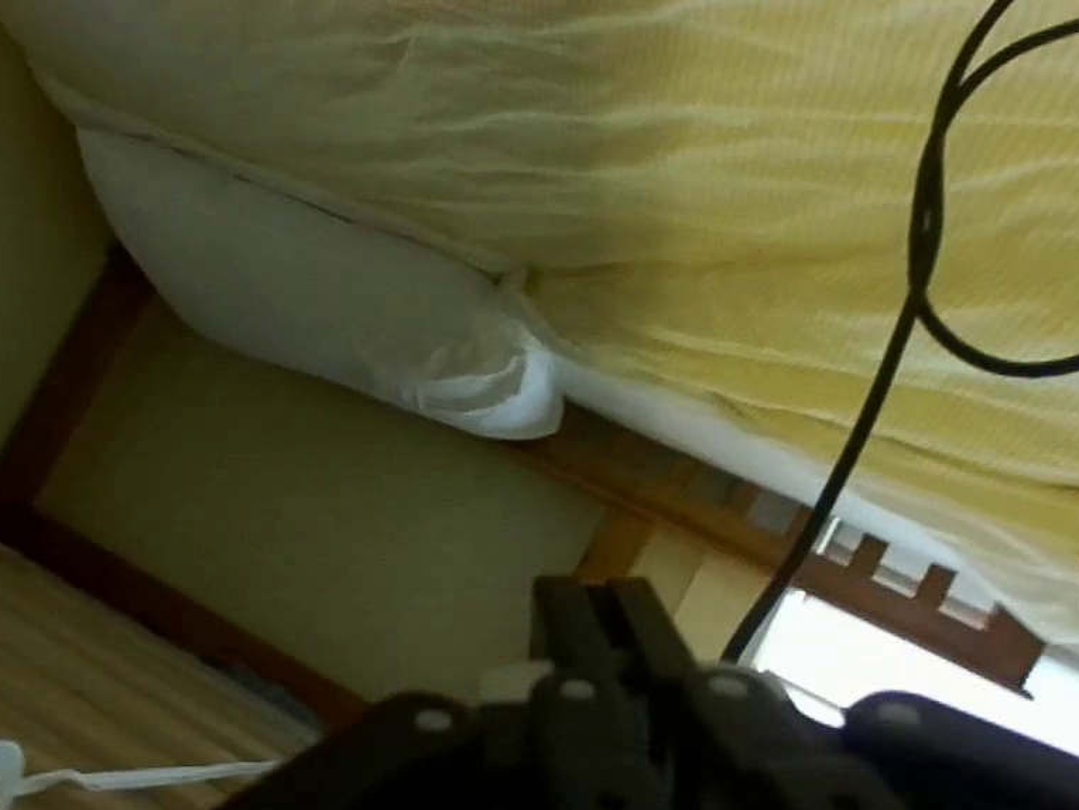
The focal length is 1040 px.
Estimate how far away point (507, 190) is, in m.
0.977
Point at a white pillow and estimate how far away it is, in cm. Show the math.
Location: (304, 287)
Edge pixels: (108, 212), (553, 383)
Size in pixels = sqrt((553 - 108)**2 + (383 - 212)**2) = 477 px
Physical size ~ 63.2 cm
Distance from the camera = focal length * physical size / size in pixels = 1040 * 63.2 / 477 = 137.8 cm
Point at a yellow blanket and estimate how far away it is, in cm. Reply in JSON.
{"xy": [656, 146], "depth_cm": 78.5}
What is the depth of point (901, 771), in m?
0.115
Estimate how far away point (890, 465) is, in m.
0.956
